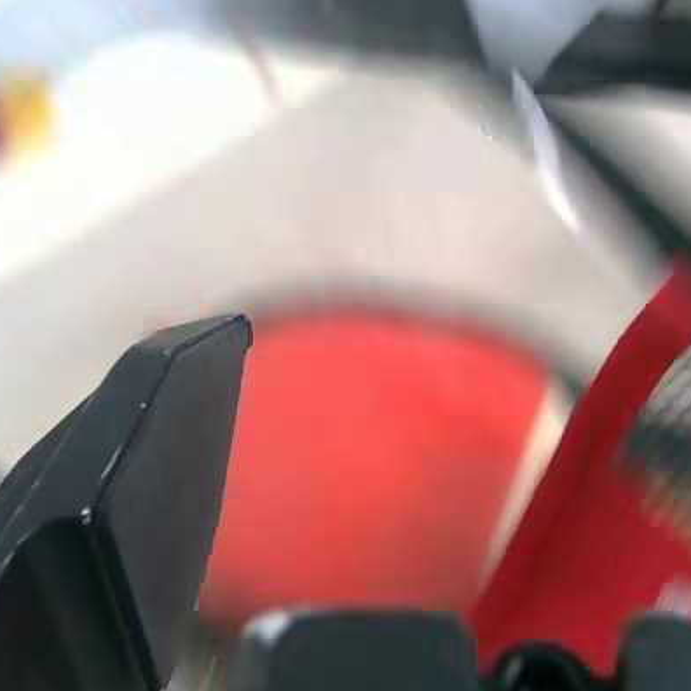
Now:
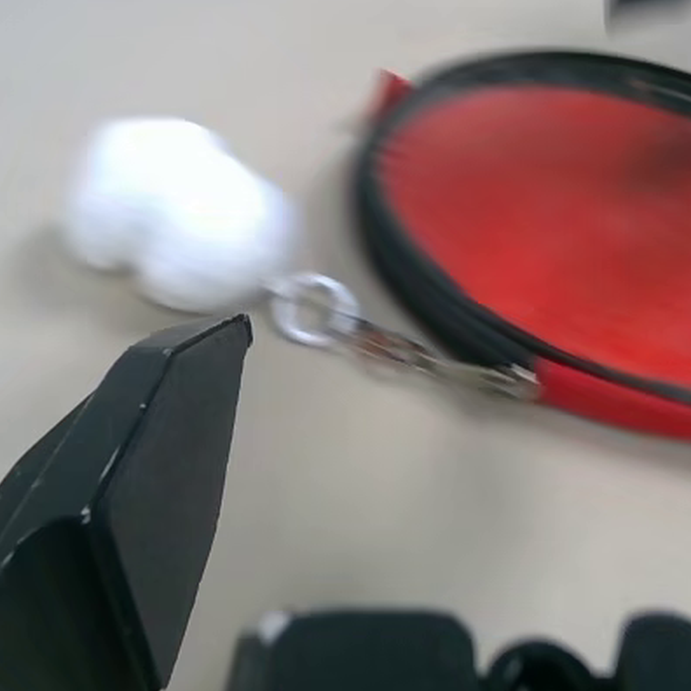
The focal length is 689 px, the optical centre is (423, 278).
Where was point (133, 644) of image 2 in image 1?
on the gripper
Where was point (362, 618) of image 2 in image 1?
on the gripper
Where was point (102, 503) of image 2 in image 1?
on the gripper
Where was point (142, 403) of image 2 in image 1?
on the gripper
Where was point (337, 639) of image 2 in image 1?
on the gripper
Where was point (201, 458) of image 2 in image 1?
on the gripper
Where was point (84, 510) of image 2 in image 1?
on the gripper
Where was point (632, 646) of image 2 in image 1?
on the gripper
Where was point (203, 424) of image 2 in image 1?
on the gripper
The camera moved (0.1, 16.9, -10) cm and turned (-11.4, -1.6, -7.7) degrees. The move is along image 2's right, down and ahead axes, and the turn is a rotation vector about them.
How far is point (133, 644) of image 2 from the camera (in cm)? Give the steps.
Match in image 1: it moves with the camera, so can't triangulate
Depth ≈ 6.4 cm
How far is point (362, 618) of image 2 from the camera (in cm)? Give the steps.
Match in image 1: it moves with the camera, so can't triangulate
Depth ≈ 5.6 cm
